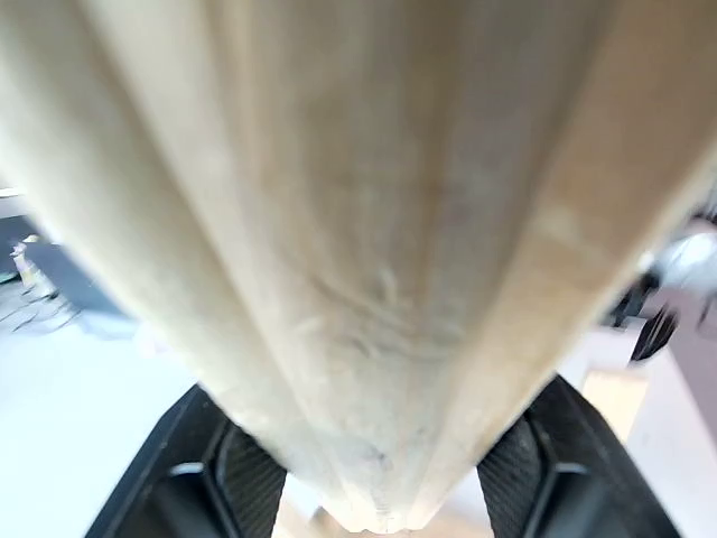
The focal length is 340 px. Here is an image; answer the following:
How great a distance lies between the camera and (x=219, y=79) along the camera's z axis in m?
0.045

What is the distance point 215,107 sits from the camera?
0.039 meters

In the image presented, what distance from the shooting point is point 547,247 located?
37 millimetres

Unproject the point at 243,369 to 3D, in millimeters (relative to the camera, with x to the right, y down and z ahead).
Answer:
(-21, 13, 57)

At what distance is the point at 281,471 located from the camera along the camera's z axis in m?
0.078

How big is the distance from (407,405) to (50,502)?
58.4 cm

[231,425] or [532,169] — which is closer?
[532,169]

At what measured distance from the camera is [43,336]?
0.801 m

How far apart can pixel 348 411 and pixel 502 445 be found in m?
0.029

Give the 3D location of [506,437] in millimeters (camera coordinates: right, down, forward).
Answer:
(25, 27, 62)

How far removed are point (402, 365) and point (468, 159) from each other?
29 millimetres

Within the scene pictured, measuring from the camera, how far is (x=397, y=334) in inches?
1.59

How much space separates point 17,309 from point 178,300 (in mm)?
1305

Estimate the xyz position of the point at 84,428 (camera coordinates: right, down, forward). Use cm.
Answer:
(-43.8, 21.1, 52.1)

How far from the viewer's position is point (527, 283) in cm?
3.8

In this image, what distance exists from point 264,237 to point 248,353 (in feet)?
0.071

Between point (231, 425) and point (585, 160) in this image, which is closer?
point (585, 160)

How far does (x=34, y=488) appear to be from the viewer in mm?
427

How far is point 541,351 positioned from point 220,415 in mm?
55

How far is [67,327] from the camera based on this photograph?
32.92 inches
